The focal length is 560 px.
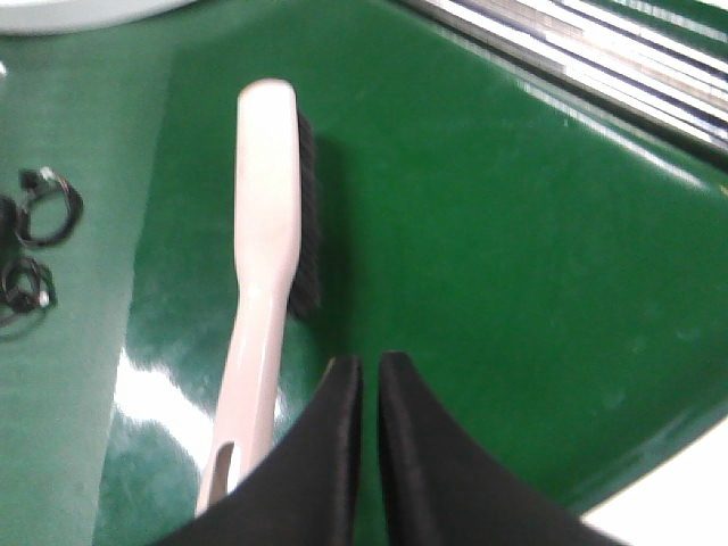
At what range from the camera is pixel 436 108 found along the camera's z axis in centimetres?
39.5

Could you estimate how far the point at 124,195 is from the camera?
1.302 ft

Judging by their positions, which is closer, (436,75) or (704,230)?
(704,230)

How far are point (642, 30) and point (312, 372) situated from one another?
325mm

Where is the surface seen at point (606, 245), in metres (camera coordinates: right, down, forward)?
(0.139, -0.004, 0.328)

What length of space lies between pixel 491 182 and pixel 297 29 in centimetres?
21.4

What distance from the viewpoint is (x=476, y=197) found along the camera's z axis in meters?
0.354

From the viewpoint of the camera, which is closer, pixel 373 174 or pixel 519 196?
pixel 519 196

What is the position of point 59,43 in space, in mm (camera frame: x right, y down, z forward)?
(-261, -178, 484)

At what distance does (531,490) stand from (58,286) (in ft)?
1.209

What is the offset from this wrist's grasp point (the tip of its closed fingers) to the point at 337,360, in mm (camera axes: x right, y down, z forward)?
(-6, -6, 4)

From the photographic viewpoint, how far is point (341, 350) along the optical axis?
1.051 ft

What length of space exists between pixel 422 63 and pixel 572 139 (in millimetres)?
125

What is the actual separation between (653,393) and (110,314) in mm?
312

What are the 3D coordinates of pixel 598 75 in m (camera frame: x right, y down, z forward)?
(0.158, -0.120, 0.387)

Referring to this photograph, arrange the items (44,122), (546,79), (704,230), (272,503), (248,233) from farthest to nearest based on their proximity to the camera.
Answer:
1. (44,122)
2. (546,79)
3. (704,230)
4. (248,233)
5. (272,503)

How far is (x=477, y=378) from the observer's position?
0.990 ft

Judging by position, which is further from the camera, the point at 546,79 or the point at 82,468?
the point at 546,79

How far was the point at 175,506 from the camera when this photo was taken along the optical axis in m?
0.325

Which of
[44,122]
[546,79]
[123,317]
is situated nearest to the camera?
[123,317]

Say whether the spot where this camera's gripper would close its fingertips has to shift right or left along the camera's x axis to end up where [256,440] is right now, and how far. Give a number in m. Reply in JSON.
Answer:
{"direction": "left", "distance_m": 0.046}

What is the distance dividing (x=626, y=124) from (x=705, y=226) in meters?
0.083

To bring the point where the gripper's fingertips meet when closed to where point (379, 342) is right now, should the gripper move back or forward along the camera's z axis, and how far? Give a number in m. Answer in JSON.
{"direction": "forward", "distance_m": 0.199}

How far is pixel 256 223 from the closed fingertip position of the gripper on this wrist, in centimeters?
19.2

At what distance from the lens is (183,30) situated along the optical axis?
1.545 ft

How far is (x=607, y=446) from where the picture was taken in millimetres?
279

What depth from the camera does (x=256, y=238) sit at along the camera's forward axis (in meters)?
0.293
